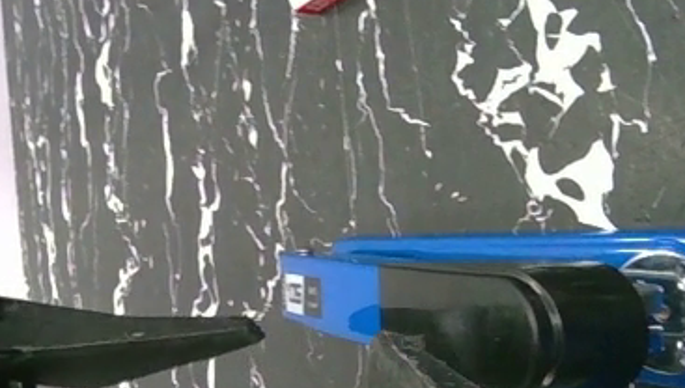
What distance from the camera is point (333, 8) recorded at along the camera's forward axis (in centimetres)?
31.1

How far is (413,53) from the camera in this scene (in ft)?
0.907

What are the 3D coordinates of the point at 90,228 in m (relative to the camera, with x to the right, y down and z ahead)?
(-0.178, 0.024, 0.551)

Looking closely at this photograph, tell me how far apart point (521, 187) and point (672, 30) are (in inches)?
2.27

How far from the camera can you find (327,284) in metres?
0.239

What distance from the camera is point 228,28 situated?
0.378 m

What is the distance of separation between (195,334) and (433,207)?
0.088 m

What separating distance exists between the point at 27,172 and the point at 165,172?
0.981ft

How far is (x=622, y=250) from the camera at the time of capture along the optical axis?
0.642 feet

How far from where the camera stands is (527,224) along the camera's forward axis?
240 mm

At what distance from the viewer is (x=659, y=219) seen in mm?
207

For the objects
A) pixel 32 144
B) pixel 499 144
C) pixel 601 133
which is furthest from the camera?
pixel 32 144

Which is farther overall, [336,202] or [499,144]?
[336,202]

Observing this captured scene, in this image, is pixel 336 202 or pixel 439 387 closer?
pixel 439 387

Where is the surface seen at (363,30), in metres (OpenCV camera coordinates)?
(0.006, -0.058, 0.298)

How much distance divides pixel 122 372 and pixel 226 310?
0.137m

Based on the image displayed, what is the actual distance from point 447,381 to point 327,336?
0.677ft

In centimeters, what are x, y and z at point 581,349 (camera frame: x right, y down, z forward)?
(4.5, 3.0, 16.0)

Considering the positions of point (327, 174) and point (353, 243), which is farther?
point (327, 174)

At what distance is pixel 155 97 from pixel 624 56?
11.47 inches

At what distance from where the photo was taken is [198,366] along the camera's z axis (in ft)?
1.366

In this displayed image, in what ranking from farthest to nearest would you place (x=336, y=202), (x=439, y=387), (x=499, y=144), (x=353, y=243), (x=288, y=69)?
(x=288, y=69), (x=336, y=202), (x=353, y=243), (x=499, y=144), (x=439, y=387)

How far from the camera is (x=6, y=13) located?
2.356ft
